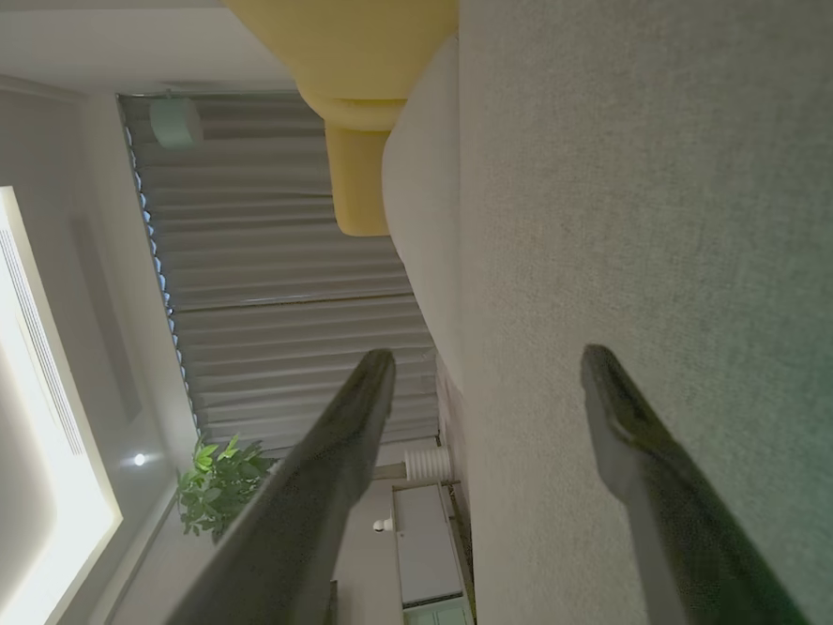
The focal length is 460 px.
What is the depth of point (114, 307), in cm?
332.5
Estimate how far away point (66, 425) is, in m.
2.743
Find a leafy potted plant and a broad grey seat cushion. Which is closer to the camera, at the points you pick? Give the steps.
Leafy potted plant: at (219, 485), depth ≈ 313.4 cm
Broad grey seat cushion: at (769, 126), depth ≈ 9.5 cm
Depths: 9.5 < 313.4
Answer: broad grey seat cushion
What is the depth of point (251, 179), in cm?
341.6
